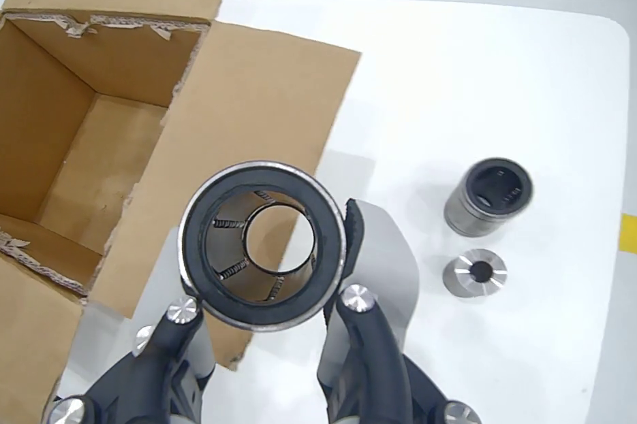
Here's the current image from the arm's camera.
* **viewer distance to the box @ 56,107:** 0.440 m
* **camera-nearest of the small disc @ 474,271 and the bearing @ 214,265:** the bearing
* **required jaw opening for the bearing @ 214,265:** 0.051 m
